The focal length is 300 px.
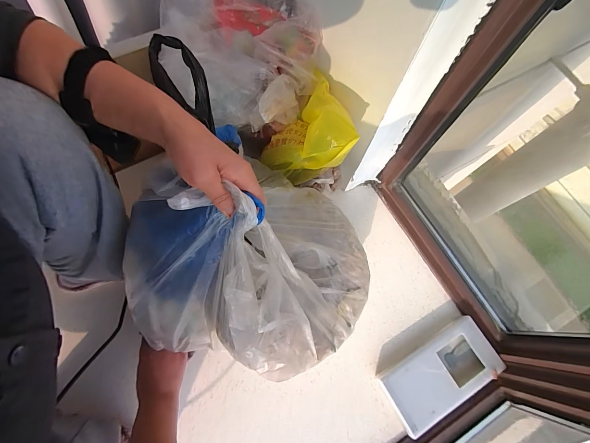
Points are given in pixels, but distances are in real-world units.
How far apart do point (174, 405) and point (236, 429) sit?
146 millimetres

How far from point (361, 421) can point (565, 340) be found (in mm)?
353

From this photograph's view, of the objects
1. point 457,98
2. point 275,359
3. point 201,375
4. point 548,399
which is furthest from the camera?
point 201,375

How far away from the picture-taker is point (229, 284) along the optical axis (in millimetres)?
318

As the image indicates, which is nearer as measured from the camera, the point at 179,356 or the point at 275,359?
the point at 275,359

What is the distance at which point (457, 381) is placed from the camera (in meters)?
0.589

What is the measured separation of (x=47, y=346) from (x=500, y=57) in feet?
1.805

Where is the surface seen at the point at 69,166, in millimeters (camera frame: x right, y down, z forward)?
(-227, -56, 301)

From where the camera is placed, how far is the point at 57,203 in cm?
29.6

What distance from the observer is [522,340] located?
0.549 meters

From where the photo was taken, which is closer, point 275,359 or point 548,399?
point 275,359

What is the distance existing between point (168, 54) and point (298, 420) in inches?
26.43

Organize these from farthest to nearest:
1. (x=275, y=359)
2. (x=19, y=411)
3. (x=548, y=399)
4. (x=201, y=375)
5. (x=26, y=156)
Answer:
(x=201, y=375)
(x=548, y=399)
(x=275, y=359)
(x=26, y=156)
(x=19, y=411)

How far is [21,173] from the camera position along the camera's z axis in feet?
0.877

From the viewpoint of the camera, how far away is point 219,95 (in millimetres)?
509

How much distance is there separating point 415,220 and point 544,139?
1.038 feet

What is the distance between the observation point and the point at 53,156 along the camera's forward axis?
0.920 ft

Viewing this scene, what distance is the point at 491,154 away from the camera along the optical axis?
129.0cm

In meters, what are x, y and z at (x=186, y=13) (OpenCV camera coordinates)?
(-0.174, -0.336, 0.471)

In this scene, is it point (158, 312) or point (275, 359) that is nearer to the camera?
point (275, 359)

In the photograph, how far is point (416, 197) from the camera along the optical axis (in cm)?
69.0

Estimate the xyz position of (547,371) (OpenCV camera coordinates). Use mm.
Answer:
(392, 231, 485)

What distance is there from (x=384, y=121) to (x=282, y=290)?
29.9 cm
